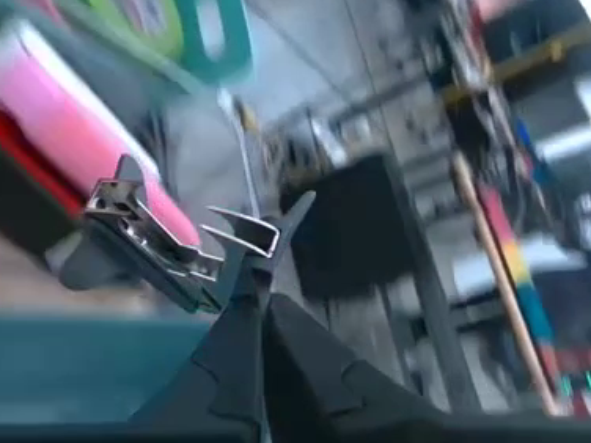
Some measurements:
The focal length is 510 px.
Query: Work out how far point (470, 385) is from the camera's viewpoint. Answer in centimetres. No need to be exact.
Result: It's about 242 centimetres away.
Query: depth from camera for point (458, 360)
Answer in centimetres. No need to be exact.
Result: Maybe 242 centimetres.
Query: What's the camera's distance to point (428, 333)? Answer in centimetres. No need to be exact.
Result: Estimated at 251 centimetres.
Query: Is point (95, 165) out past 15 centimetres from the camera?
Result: Yes
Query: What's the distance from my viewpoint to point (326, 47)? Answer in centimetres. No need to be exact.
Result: It's roughly 421 centimetres from the lens.
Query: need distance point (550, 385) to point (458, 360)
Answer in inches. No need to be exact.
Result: Best guess: 14 inches.
